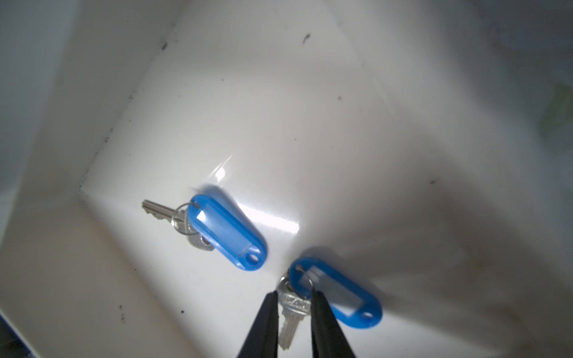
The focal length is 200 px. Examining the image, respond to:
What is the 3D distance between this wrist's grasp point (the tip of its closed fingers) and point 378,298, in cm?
4.2

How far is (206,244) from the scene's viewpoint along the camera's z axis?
11.6 cm

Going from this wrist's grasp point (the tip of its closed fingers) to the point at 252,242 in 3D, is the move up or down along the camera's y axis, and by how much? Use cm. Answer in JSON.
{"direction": "up", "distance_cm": 2.3}

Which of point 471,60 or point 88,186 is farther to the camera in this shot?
point 88,186

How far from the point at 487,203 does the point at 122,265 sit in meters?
0.20

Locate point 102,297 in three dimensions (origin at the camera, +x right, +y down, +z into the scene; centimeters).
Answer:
(-11.7, 6.5, 12.5)

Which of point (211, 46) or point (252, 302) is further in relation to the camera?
point (252, 302)

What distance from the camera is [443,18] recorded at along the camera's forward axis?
0.06m

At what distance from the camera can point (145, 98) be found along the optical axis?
4.02 inches

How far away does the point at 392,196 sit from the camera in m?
0.08

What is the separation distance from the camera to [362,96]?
0.07m

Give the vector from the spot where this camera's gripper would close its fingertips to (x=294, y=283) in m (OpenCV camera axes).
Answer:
(0.002, -0.005, 0.005)

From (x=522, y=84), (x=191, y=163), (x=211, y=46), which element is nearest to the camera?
(x=522, y=84)

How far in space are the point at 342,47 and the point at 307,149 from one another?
36 millimetres

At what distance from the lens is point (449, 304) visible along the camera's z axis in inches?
3.44

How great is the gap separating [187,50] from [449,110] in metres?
0.11

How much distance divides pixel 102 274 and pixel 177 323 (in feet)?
0.19

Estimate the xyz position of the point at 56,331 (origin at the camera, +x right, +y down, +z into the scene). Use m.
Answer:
(-0.123, 0.072, 0.106)

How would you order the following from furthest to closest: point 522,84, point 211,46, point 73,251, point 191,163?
1. point 73,251
2. point 191,163
3. point 211,46
4. point 522,84

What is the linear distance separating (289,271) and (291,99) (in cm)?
7.6

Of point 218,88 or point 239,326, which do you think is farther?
point 239,326

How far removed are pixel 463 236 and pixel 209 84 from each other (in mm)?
120

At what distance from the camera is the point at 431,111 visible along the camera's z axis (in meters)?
0.07

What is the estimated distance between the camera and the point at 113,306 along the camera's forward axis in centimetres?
12.8

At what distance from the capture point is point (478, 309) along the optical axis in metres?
0.08

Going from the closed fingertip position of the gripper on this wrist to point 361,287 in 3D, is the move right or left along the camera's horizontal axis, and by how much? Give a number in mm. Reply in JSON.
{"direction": "right", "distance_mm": 34}

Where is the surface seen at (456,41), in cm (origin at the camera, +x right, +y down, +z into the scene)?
(5.3, -4.2, 6.3)
